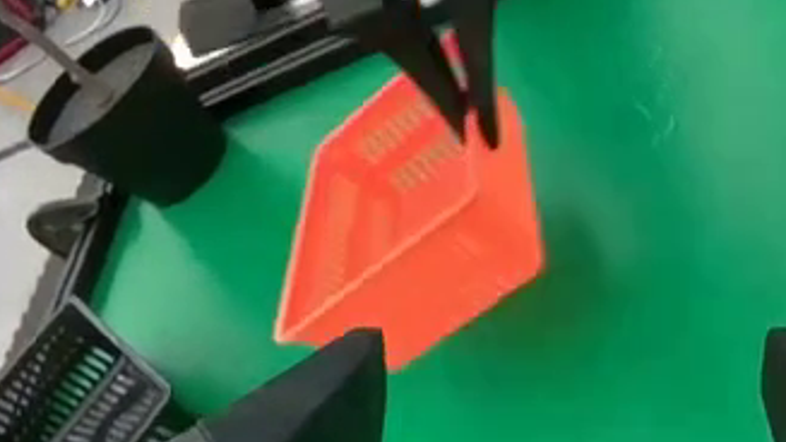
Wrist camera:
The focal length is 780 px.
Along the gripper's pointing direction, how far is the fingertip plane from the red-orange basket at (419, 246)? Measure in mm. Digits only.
193

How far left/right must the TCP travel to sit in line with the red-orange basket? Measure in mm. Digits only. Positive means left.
44

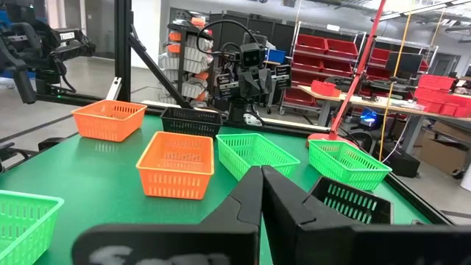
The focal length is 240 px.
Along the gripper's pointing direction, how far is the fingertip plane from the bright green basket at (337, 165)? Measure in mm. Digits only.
307

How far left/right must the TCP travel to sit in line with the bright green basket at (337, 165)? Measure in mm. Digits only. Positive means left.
-180

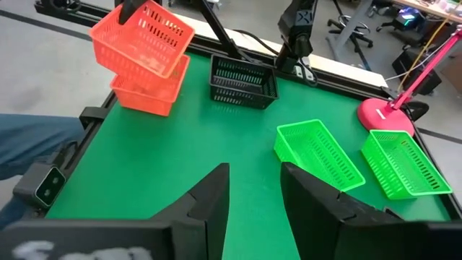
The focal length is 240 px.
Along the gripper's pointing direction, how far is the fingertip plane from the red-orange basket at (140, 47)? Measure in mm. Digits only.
348

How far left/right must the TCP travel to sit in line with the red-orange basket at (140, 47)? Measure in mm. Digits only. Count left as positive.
174

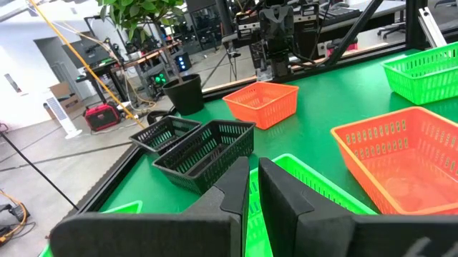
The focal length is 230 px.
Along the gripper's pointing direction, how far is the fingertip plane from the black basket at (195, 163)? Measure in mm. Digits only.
304

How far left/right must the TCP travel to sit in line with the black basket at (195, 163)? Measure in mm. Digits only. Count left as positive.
81

